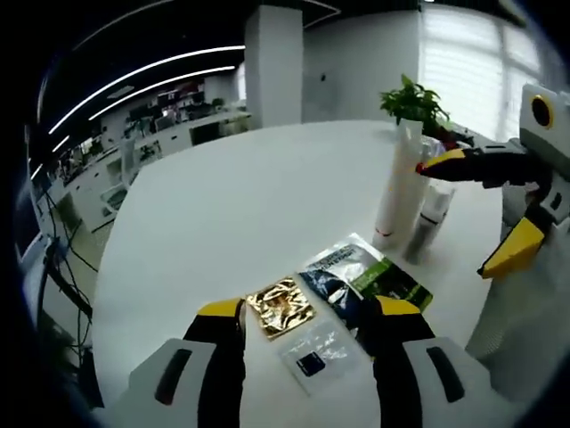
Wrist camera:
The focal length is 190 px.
| depth reading for pixel <288, 259> | 25.9 cm |
| camera proximity pixel <434, 261> vs pixel <300, 89> | Pixel <434, 261> |
| shallower of pixel <289, 77> and pixel <170, 349> | Pixel <170, 349> |
| pixel <222, 242> depth value | 28.5 cm |
| distance camera to pixel <418, 262> | 24.0 cm |
